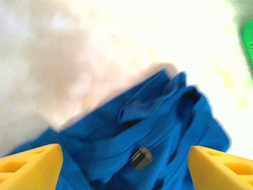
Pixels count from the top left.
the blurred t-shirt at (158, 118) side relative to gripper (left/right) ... right
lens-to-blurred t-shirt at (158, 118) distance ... 15.5 cm
